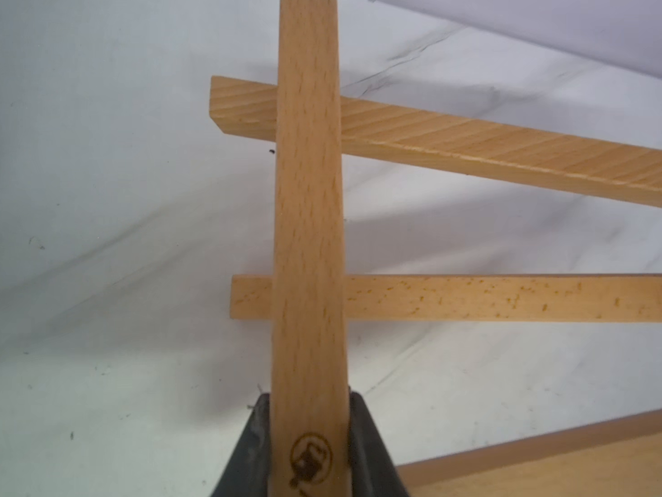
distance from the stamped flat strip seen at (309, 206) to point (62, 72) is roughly 164mm
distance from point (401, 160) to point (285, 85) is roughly 59mm
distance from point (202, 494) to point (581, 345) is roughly 242mm
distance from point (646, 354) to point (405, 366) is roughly 191mm
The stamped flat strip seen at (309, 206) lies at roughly 88mm from the camera.
